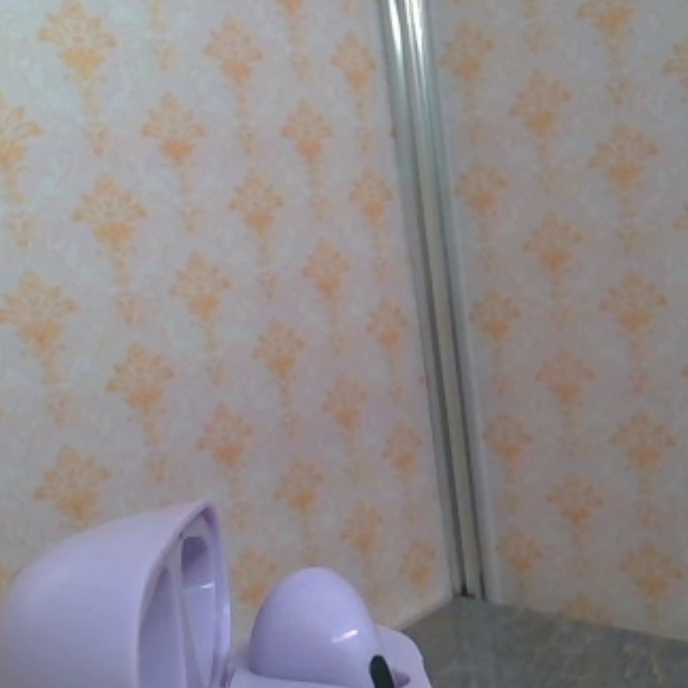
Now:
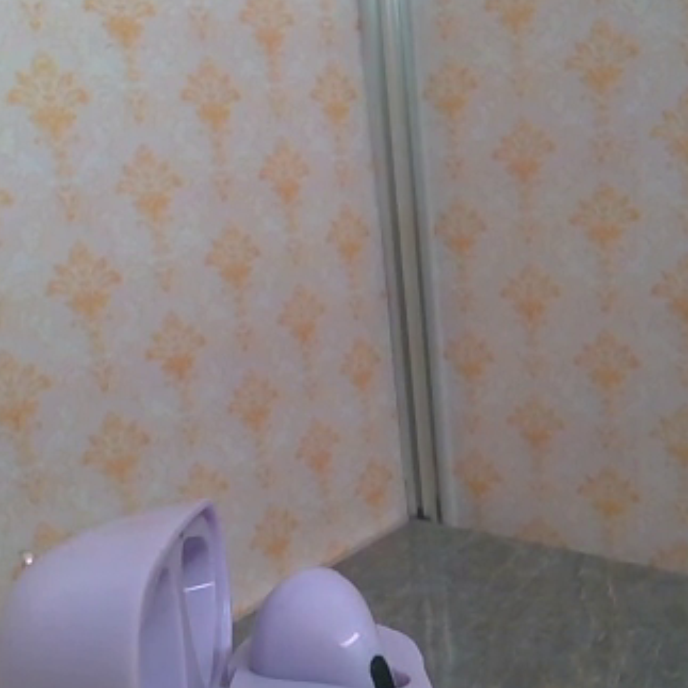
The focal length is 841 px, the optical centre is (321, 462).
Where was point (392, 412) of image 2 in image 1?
[434, 492]
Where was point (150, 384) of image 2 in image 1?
[201, 472]
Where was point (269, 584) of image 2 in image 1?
hidden
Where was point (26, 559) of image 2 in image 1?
hidden
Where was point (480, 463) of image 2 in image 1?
[522, 540]
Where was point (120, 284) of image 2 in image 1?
[174, 379]
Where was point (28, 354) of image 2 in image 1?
[89, 448]
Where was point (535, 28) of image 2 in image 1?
[559, 131]
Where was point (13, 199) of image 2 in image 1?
[77, 306]
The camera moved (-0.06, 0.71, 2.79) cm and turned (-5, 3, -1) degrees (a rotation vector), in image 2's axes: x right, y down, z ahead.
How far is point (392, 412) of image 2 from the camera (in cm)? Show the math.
Match in image 1: (434, 492)
Lens distortion: small
Corrected for the turn = (434, 492) rotated by (5, -3, 1) degrees = (390, 420)
Disparity in y = 420 − 412 = 8 px, too small to triangulate
Estimated depth ≈ 86.8 cm
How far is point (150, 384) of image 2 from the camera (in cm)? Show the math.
Match in image 1: (201, 472)
Lens distortion: small
Corrected for the turn = (201, 472) rotated by (5, -3, 1) degrees = (156, 396)
Disparity in y = 396 − 384 = 12 px
Pixels from centre = 396 − 462 = -66 px
Depth = (focal length × move down − pixels from centre × move ahead) ÷ disparity = (841 × 0.71 − (-66) × 2.79) ÷ 12 = (597.11 − (-184.14)) ÷ 12 = 781.25 ÷ 12 = 65.1 cm
